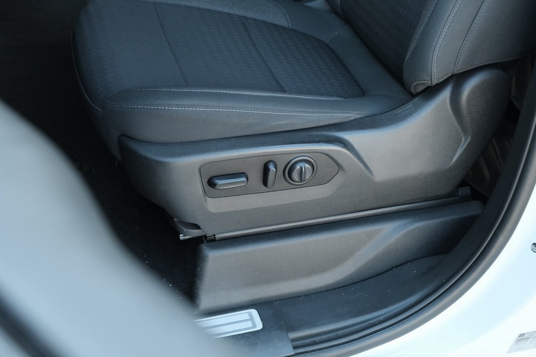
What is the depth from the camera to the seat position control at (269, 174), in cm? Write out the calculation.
Edge pixels: (271, 160), (268, 188)
Physical size parallel to the image plane ≈ 4.3 cm
Size in pixels = √((271 - 268)² + (188 - 160)²) = 28 px
Focal length ≈ 830 px
Distance = focal length · physical size / size in pixels = 830 · 4.3 / 28 = 127.5 cm
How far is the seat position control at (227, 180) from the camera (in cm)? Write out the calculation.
Edge pixels: (207, 184), (248, 179)
Physical size parallel to the image plane ≈ 6.1 cm
Size in pixels = √((248 - 207)² + (184 - 179)²) = 41 px
Distance = focal length · physical size / size in pixels = 830 · 6.1 / 41 = 123.5 cm
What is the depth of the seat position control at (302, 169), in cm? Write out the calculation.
Edge pixels: (284, 170), (315, 170)
Physical size parallel to the image plane ≈ 4.8 cm
Size in pixels = 315 - 284 = 31 px
Distance = focal length · physical size / size in pixels = 830 · 4.8 / 31 = 128.5 cm
